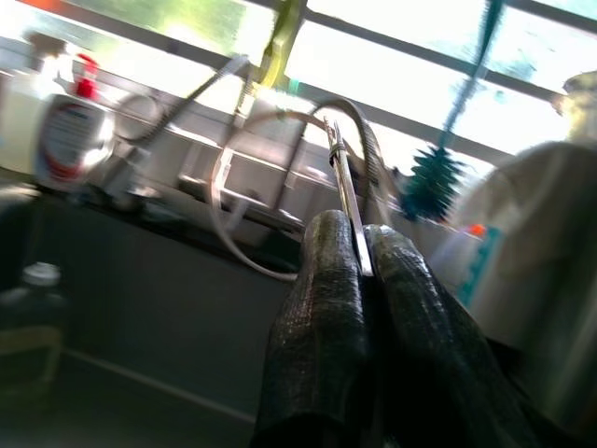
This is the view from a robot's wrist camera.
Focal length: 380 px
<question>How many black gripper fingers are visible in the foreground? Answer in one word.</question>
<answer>Two</answer>
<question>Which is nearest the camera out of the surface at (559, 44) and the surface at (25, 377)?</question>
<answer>The surface at (25, 377), by the look of it.</answer>
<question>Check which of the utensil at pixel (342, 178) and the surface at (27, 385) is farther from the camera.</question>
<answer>It would be the surface at (27, 385).</answer>
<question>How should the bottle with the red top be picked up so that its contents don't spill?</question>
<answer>Hold its body and keep it upright.</answer>
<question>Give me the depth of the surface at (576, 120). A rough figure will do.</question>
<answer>Estimated at 453 mm.</answer>
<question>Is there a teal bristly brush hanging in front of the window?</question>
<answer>Yes, a teal brush with bristles is hanging there.</answer>
